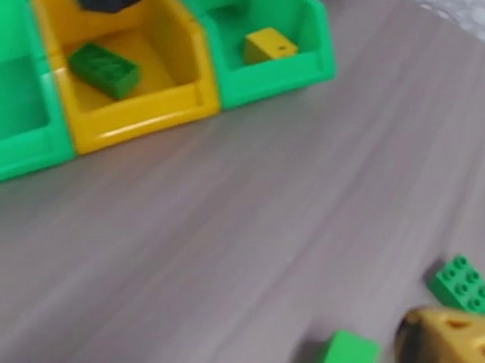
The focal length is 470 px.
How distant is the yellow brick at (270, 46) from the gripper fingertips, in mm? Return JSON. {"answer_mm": 367}
